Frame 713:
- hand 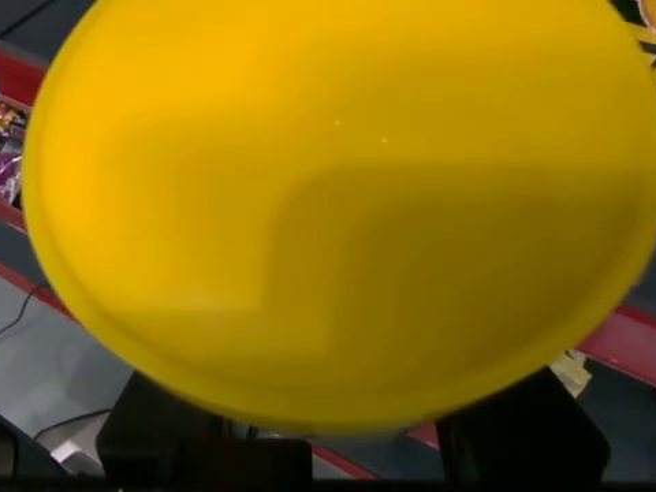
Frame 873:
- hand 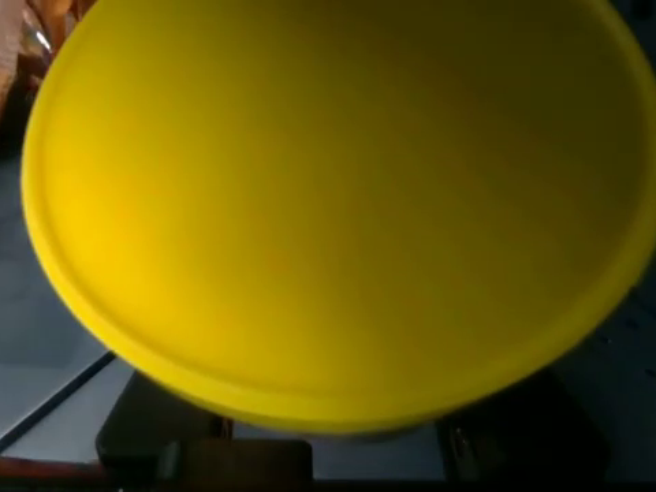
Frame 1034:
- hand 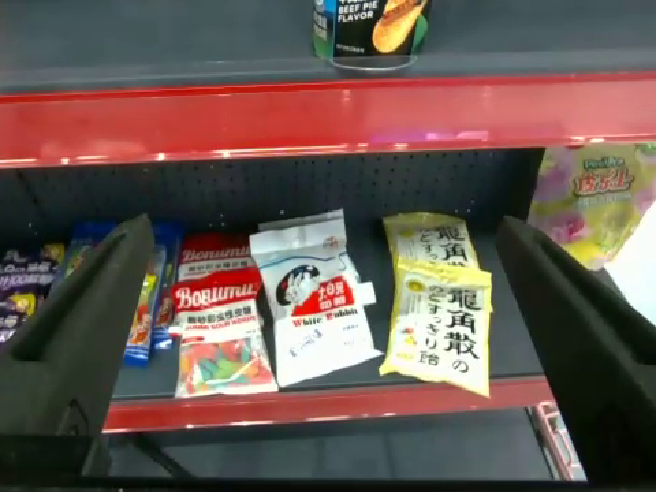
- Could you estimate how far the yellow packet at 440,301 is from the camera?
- Somewhere near 646 millimeters.
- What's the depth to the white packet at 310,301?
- The camera is 610 millimeters from the white packet at 310,301.
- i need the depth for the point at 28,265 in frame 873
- Its depth is about 282 millimeters.
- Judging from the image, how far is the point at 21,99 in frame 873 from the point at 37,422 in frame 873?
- Looks like 234 millimeters.
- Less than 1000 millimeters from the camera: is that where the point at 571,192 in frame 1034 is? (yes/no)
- Yes
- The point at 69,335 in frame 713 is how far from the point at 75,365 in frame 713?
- Around 86 millimeters, point to point.
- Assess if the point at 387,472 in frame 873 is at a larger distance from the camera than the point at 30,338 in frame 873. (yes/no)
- No
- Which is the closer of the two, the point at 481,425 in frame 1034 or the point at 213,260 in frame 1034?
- Pretty sure it's the point at 213,260 in frame 1034.
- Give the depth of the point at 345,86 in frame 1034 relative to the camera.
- Estimated at 254 millimeters.
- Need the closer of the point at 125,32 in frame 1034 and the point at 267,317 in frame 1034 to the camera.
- The point at 125,32 in frame 1034, it seems.
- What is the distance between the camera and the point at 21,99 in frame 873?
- About 316 millimeters.
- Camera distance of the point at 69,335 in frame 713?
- 1146 millimeters, roughly.
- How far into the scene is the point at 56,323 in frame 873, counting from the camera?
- About 263 millimeters from the camera.
